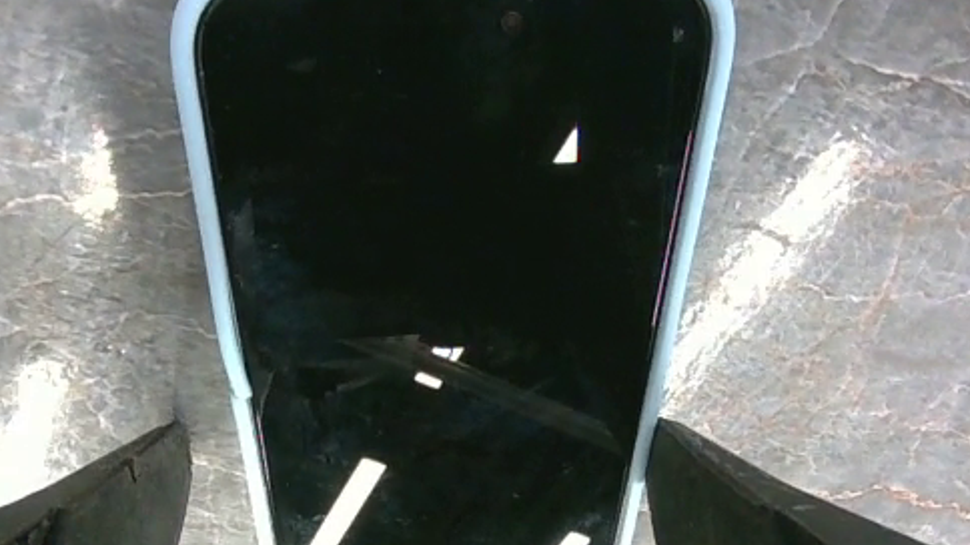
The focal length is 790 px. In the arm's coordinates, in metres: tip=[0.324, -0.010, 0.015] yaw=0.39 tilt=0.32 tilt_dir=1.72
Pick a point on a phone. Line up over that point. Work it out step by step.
Phone: pixel (449, 129)
Spot straight below the gripper: (415, 439)
Offset right in the picture ≈ 0.005 m
Offset up in the picture ≈ 0.062 m
Picture right, in the arm's axes = (cos(yaw), sin(yaw)) = (cos(0.39), sin(0.39)) = (0.925, 0.380)
Picture up, in the arm's axes = (-sin(yaw), cos(yaw)) = (-0.380, 0.925)
Move = offset right * picture right + offset up * picture up = 0.005 * (0.925, 0.380) + 0.062 * (-0.380, 0.925) = (-0.019, 0.059) m
Target = tip + move = (0.324, -0.010) + (-0.019, 0.059) = (0.305, 0.049) m
Length of the move = sqrt((-0.019)^2 + 0.059^2) = 0.062 m
Lined up to begin with (within 0.02 m)? 0.062 >= 0.02, so no
